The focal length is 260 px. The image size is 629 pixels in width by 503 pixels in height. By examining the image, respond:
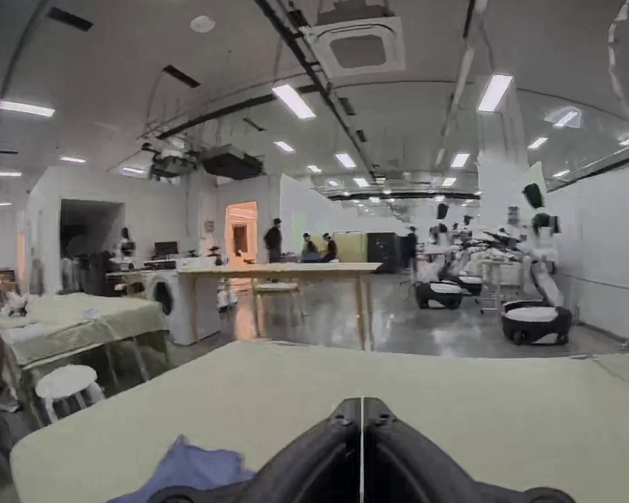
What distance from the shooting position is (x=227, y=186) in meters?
7.800

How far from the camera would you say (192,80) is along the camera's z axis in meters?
5.194

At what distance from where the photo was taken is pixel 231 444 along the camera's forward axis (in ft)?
1.512

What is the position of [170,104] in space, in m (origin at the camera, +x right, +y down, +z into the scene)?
(-4.064, -4.074, 5.967)

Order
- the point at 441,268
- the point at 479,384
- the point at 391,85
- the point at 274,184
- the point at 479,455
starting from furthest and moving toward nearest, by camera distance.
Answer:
the point at 274,184, the point at 391,85, the point at 441,268, the point at 479,384, the point at 479,455

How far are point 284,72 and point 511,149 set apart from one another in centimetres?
522.0

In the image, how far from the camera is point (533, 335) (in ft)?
5.522

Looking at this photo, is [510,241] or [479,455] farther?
[510,241]

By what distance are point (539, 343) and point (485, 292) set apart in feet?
8.619

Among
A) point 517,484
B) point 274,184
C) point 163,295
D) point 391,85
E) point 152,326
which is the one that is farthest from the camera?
point 274,184

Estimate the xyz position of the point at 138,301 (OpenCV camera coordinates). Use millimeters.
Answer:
(-1325, 316, 1691)

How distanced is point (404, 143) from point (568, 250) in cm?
735.0

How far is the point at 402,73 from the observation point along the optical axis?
16.841ft

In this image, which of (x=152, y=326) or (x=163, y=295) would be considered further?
(x=163, y=295)

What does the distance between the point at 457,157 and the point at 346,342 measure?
6.131 meters

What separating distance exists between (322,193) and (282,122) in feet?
8.942

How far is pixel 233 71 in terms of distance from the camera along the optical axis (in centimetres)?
500.5

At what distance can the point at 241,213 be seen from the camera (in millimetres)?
8004

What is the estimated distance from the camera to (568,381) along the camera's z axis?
19.09 inches

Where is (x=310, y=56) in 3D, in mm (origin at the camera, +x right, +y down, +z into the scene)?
(-204, -3188, 3617)

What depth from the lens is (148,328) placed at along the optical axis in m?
1.542

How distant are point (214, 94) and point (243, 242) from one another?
4.374 metres

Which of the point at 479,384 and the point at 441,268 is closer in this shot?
the point at 479,384
